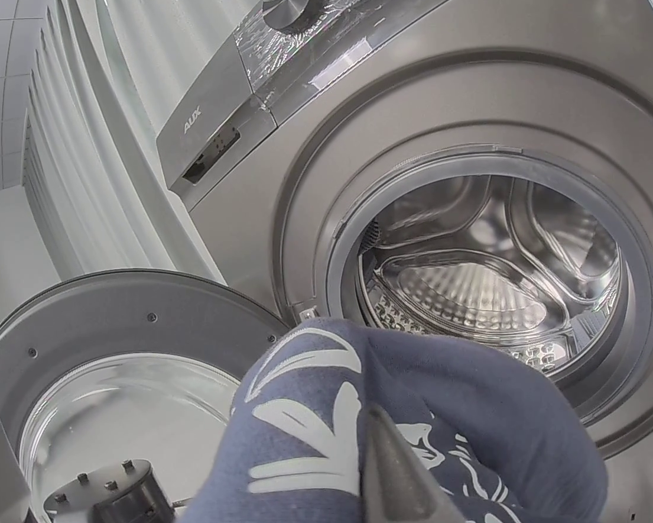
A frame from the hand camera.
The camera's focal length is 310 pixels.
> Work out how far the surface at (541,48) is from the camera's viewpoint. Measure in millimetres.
148
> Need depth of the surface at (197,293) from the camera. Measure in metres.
0.306
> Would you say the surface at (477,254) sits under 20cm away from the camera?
no
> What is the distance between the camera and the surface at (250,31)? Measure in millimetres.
246
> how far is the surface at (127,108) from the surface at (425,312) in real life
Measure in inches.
56.2
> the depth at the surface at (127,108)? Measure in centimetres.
111.9
